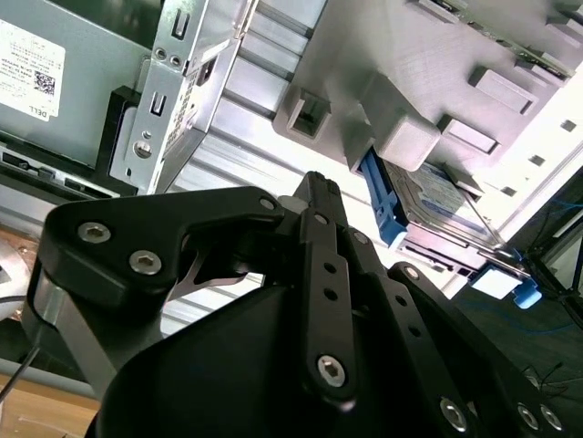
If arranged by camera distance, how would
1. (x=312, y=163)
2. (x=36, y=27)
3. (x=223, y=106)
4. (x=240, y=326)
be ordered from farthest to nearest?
(x=312, y=163) > (x=223, y=106) > (x=36, y=27) > (x=240, y=326)

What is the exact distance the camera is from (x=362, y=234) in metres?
0.13

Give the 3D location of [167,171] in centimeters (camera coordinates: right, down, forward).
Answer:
(-9.1, -3.4, 26.4)

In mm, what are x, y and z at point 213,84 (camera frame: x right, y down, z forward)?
(-69, -119, 323)

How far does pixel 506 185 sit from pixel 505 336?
5.278ft

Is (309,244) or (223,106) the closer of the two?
(309,244)

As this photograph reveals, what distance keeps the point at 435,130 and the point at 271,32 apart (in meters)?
0.18

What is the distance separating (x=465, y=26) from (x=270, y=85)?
6.76 inches

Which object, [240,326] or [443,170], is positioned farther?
[443,170]

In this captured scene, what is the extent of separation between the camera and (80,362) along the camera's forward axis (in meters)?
0.07

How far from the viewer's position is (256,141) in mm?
362

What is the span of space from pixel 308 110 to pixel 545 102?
215mm

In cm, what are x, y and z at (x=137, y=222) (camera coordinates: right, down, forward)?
(-3.6, 0.1, 8.4)

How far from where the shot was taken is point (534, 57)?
0.914 feet

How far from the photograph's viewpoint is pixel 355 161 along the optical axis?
1.057ft

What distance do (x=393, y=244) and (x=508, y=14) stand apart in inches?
8.80

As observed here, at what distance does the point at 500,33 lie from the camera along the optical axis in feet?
0.95

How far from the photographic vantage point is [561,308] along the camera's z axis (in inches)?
61.31

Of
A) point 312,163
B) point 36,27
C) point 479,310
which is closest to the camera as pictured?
point 36,27

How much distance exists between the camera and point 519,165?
36.5 centimetres

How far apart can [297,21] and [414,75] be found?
11.2cm

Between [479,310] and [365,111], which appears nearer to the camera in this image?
[365,111]

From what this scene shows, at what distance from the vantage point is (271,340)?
7.4 centimetres
